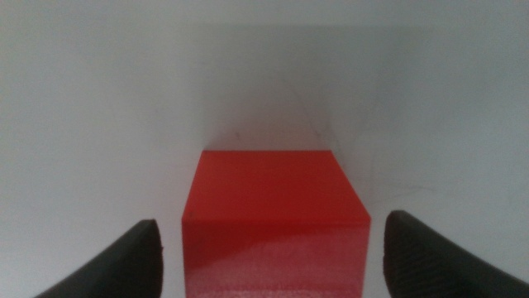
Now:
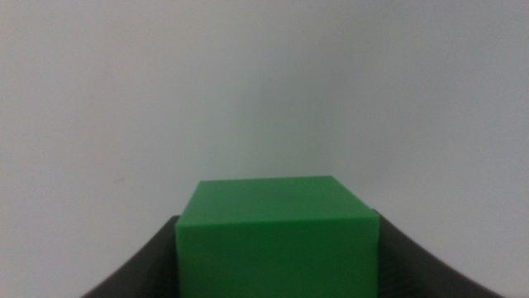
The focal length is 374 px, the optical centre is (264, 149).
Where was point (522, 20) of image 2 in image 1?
out of view
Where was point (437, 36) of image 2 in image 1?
out of view
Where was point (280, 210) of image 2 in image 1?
moved
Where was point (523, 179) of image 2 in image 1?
out of view
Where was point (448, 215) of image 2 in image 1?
out of view
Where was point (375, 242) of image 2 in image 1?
on the gripper
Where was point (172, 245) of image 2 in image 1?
on the gripper
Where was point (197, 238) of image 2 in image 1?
moved
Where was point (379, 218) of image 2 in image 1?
on the gripper
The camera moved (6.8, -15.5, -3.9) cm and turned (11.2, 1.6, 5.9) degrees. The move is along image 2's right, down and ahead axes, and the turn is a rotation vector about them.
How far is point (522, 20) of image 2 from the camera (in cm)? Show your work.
Match in image 1: out of view, so can't triangulate
Depth ~ 17.2 cm
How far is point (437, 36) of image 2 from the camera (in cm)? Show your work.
Match in image 1: out of view, so can't triangulate
Depth ~ 16.9 cm
